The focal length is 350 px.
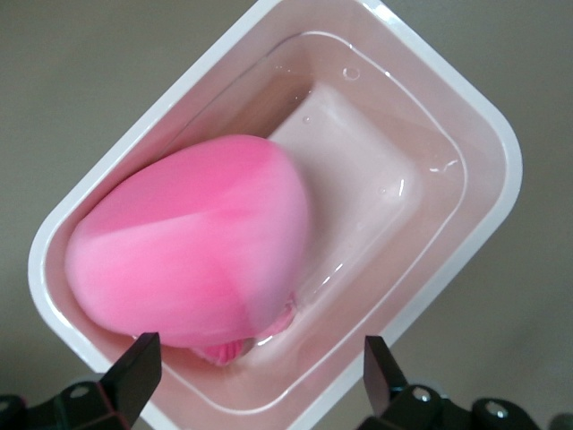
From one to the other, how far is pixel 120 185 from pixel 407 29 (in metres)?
0.244

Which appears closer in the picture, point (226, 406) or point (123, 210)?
point (123, 210)

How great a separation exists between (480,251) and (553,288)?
9.2 cm

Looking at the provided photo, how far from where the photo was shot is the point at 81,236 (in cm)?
24.8

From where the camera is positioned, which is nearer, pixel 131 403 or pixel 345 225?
pixel 131 403

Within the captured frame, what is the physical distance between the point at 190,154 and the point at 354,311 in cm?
20.6

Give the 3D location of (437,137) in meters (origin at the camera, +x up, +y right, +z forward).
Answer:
(0.071, 0.133, 0.309)

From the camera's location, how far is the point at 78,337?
0.242 metres

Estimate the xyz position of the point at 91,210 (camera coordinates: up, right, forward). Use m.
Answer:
(0.005, -0.148, 0.258)

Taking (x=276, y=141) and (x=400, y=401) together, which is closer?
(x=400, y=401)

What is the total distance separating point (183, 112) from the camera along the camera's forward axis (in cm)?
26.9

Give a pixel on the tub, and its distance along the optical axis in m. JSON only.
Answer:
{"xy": [502, 152], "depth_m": 0.246}

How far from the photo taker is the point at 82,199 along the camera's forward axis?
24.4 centimetres

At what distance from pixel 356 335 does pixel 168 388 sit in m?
0.154

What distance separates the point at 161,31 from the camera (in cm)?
39.8

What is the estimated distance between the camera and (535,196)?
38.8cm

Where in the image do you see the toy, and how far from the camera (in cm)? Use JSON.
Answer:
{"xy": [188, 251], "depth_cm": 24.6}

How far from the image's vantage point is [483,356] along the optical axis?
14.84 inches

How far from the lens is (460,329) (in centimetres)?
37.8
